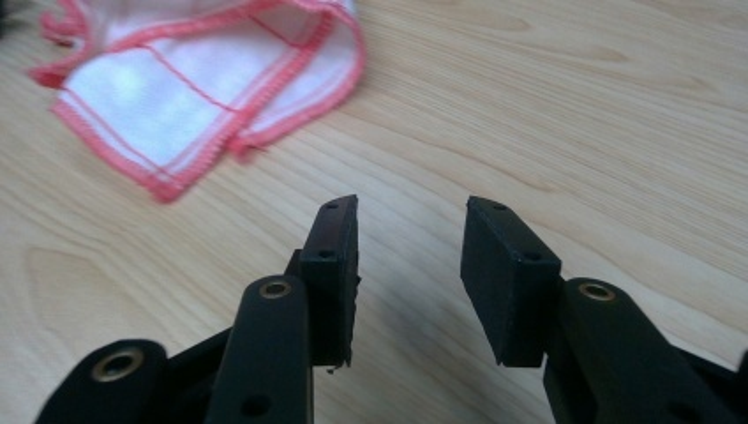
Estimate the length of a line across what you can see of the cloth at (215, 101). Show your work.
True size ≈ 11.4 cm
Endpoints: (57, 101), (343, 101)
Apparent size = 343 - 57 = 286 px
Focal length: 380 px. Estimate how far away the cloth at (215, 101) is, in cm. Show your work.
Distance from the camera = focal length × true size / apparent size = 380 × 11.4 / 286 = 15.1 cm
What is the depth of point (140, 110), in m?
0.157
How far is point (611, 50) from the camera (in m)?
0.189
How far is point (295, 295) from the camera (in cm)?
6.8
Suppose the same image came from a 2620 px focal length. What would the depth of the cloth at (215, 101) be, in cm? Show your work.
Distance from the camera = focal length × true size / apparent size = 2620 × 11.4 / 286 = 104.4 cm
